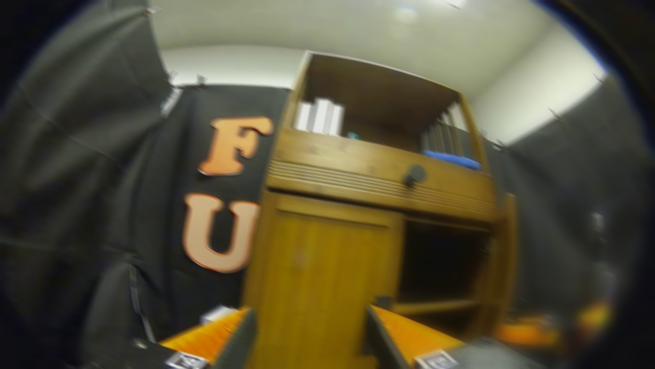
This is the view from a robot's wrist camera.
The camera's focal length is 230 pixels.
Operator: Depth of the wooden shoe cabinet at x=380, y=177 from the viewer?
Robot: 16.5 inches
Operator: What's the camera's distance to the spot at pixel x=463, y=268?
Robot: 19.1 inches
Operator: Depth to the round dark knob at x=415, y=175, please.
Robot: 15.6 inches
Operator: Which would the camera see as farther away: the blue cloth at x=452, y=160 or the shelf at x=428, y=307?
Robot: the blue cloth
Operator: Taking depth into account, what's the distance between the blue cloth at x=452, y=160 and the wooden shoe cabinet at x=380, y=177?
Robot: 8.6 inches
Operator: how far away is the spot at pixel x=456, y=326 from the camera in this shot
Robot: 15.9 inches
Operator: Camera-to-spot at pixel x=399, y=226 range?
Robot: 15.2 inches
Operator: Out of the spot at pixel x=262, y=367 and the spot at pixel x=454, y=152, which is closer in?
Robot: the spot at pixel x=262, y=367
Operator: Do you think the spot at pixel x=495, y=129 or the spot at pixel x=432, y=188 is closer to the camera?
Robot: the spot at pixel x=432, y=188
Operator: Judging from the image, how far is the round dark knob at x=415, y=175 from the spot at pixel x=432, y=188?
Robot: 2.7 inches
